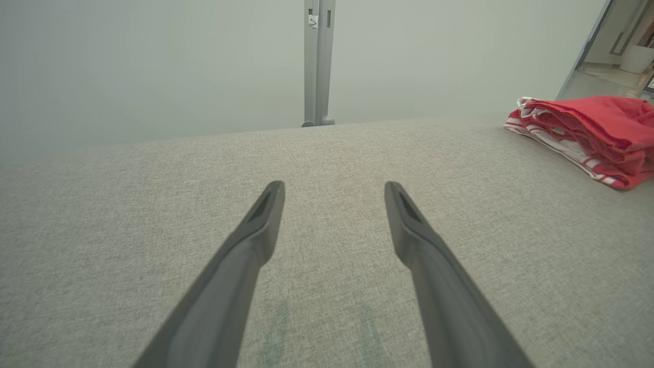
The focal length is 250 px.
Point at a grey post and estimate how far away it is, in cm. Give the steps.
Position in the image: (318, 61)
Edge pixels: (304, 63), (331, 63)
Apparent size = 331 - 304 = 27 px
Real size ≈ 6.7 cm
Distance from the camera = focal length × real size / apparent size = 250 × 6.7 / 27 = 62.0 cm
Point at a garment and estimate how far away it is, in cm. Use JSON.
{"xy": [592, 135], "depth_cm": 28.5}
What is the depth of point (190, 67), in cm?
50.0
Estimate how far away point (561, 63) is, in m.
0.81
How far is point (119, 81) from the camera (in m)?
0.47
